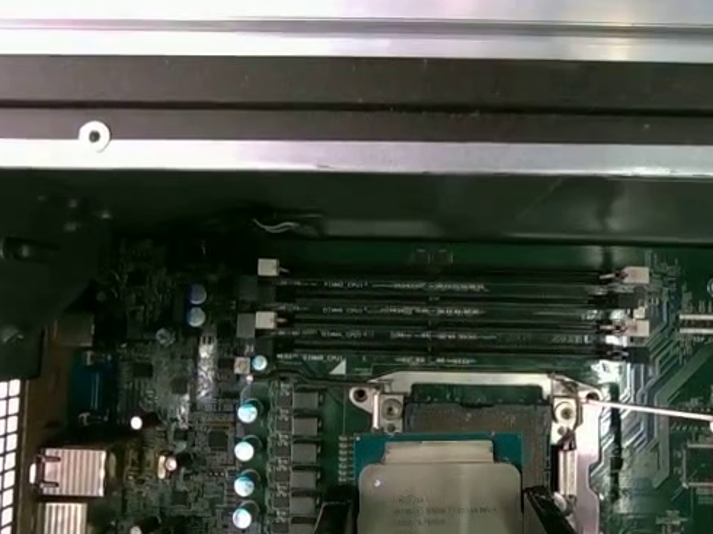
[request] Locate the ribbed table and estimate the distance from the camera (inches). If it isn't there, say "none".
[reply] none
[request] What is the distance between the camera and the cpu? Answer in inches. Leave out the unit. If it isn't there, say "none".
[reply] 5.8
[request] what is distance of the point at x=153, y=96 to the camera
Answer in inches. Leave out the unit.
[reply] 3.7
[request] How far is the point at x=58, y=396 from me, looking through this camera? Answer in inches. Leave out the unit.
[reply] 8.9
